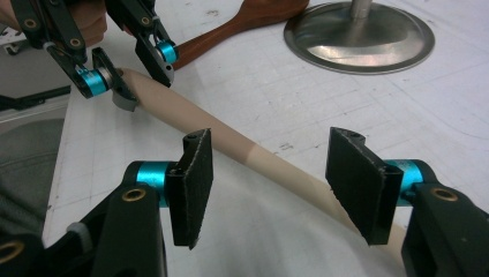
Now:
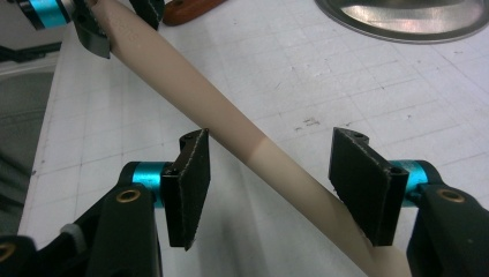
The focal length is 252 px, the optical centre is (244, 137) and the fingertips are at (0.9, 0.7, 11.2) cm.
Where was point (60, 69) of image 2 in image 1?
[69, 116]
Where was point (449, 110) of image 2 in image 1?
[400, 128]
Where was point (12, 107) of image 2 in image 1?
[23, 152]
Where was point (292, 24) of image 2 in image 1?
[267, 65]
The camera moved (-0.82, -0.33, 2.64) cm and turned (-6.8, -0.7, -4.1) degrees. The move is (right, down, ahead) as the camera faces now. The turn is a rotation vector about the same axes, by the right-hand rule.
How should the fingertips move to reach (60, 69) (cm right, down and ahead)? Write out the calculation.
Same point in image 1: (69, 116)
Lens distortion: small
With the camera's turn undone = (69, 116) rotated by (6.8, 0.7, 4.1) degrees = (73, 73)
Disparity in x = 73 − 60 = 13 px
Pixels from centre = 73 − 244 = -171 px
Depth = (focal length × move right − pixels from centre × move ahead) / disparity = (252 × (-0.82) − (-171) × 2.64) / 13 = (-206.64 − (-451.44)) / 13 = 244.8 / 13 = 18.8 cm
Right of the camera ≈ -13.9 cm
Down from the camera ≈ -5.1 cm
From the fingertips = (right, down, depth) − fingertips = (-13.9, -5.1, 18.8) − (0.9, 0.7, 11.2) = (-14.8, -5.8, 7.6) cm
If I closed now, would that point be between the fingertips? no
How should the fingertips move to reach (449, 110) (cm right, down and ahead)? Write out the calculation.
Same point in image 1: (400, 128)
Lens distortion: small
With the camera's turn undone = (400, 128) rotated by (6.8, 0.7, 4.1) degrees = (407, 109)
Disparity in x = 407 − 449 = -42 px
Pixels from centre = 407 − 244 = 163 px
Depth = (focal length × move right − pixels from centre × move ahead) / disparity = (252 × (-0.82) − 163 × 2.64) / (-42) = (-206.64 − 430.32) / (-42) = -636.96 / (-42) = 15.2 cm
Right of the camera ≈ 12.5 cm
Down from the camera ≈ -1.7 cm
From the fingertips = (right, down, depth) − fingertips = (12.5, -1.7, 15.2) − (0.9, 0.7, 11.2) = (11.6, -2.4, 4.0) cm
If I closed now, would that point be between the fingertips? no
